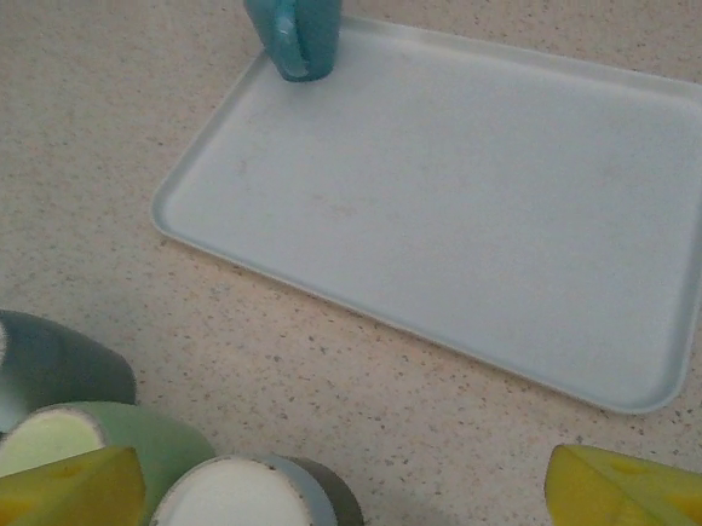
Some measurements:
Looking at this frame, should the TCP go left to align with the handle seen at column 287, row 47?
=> Yes
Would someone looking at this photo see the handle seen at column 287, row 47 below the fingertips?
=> No
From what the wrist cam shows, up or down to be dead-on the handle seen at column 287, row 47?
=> Up
